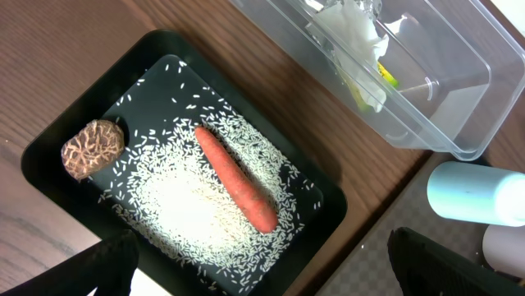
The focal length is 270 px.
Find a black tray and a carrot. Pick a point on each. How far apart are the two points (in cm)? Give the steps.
Black tray: pixel (74, 196), depth ~ 26.5 cm
Carrot: pixel (250, 201), depth ~ 27.7 cm
Gap across the image ~ 17.7 cm
Depth gap = 27.7 - 26.5 = 1.2 cm
Total distance = sqrt(gap across the image**2 + depth gap**2) = sqrt(17.7**2 + 1.2**2) = 17.7 cm
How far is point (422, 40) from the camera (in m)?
0.322
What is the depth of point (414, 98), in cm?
34.9
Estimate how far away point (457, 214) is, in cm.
32.3
